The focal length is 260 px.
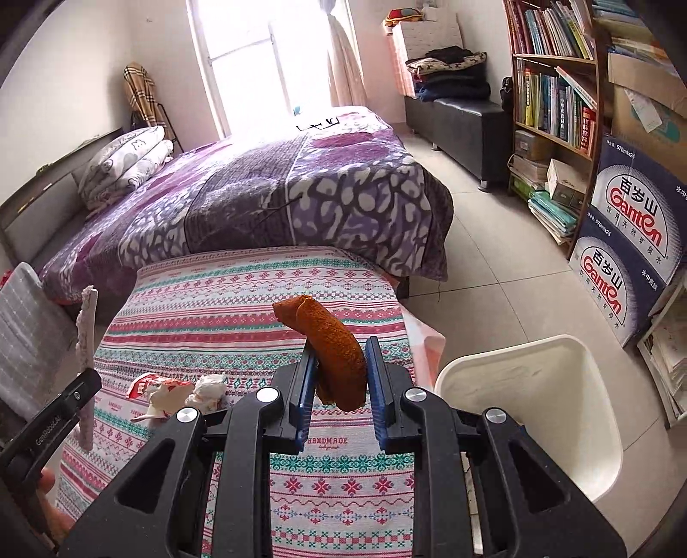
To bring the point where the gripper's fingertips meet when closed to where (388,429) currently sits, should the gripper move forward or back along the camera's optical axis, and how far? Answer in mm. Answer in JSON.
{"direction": "back", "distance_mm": 63}

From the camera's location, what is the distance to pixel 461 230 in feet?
2.90

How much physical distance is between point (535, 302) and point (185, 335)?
816 millimetres

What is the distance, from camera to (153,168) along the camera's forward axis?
1.35 metres

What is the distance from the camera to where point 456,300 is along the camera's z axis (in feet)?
2.17

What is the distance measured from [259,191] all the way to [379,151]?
0.29 metres

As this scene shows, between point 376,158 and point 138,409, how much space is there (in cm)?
64.1

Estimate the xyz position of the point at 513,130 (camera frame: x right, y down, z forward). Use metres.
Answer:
(0.719, -0.637, 0.816)

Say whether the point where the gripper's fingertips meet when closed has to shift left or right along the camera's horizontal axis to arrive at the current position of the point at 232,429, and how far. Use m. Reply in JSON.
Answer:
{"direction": "left", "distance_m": 0.031}

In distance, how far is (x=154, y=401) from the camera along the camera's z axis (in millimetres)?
228

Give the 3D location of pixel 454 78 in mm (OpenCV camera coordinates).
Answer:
(688, -1260, 1182)

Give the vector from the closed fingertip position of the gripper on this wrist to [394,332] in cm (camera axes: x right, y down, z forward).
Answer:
(6.1, 2.7, 18.3)

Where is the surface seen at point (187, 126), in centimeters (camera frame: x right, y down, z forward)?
(-157.8, -155.9, 200.6)

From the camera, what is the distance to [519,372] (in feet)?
0.93

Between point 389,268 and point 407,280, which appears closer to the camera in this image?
point 389,268

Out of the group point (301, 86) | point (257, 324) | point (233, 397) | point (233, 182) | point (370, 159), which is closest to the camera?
point (233, 397)

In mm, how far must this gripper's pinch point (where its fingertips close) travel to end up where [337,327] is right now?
30

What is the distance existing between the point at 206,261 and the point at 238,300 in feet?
0.58

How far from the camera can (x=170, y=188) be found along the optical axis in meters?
0.79

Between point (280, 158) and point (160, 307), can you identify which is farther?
point (280, 158)

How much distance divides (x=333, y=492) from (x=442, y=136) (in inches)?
66.36

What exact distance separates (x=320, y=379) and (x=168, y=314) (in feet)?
1.34

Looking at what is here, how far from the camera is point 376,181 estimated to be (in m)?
0.48

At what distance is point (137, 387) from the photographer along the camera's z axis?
0.772 feet

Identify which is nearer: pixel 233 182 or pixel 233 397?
pixel 233 397

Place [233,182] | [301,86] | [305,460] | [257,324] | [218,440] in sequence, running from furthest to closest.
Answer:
[301,86], [233,182], [257,324], [305,460], [218,440]

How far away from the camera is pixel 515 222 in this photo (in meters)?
0.87
